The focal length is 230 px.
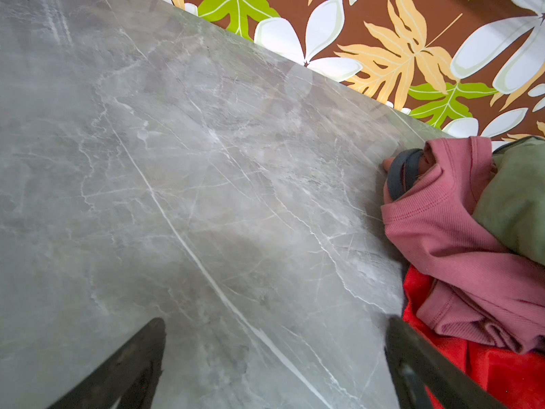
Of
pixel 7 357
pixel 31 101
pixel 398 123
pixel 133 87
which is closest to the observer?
pixel 7 357

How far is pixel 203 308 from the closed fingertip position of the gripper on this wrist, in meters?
0.104

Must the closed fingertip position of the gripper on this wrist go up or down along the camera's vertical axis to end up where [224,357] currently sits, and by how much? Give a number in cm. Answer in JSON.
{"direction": "down", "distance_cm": 5.4}

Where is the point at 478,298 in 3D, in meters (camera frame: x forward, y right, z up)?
(0.203, 0.184, -0.078)

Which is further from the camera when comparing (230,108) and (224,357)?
(230,108)

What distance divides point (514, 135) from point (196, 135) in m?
0.778

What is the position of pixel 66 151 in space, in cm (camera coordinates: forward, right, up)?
(20.1, -17.9, 4.3)

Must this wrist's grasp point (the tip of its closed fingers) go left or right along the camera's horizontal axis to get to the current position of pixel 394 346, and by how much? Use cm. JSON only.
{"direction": "right", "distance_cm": 4.7}

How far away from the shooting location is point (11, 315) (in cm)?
14.1

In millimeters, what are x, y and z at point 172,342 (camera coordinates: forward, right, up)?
(162, -70, -90)

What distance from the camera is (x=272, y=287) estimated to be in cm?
20.7

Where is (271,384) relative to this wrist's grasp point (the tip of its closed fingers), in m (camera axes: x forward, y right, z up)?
(0.076, -0.001, -0.074)

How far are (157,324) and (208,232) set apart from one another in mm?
124

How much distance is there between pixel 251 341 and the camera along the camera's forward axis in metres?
0.180

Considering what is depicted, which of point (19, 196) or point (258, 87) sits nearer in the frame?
point (19, 196)

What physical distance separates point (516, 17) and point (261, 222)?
572 millimetres

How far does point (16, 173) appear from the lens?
0.589 feet

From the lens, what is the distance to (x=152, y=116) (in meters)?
0.254

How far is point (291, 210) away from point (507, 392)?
9.52 inches

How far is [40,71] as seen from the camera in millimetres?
232

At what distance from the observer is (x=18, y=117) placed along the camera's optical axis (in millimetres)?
201

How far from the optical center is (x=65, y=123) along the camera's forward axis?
214mm

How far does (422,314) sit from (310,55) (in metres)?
0.465

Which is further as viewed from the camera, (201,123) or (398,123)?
(398,123)

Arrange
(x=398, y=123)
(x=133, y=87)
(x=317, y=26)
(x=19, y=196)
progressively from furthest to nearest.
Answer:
1. (x=398, y=123)
2. (x=317, y=26)
3. (x=133, y=87)
4. (x=19, y=196)

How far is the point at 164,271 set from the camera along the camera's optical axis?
0.183 meters

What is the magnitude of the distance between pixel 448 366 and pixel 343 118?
390 mm
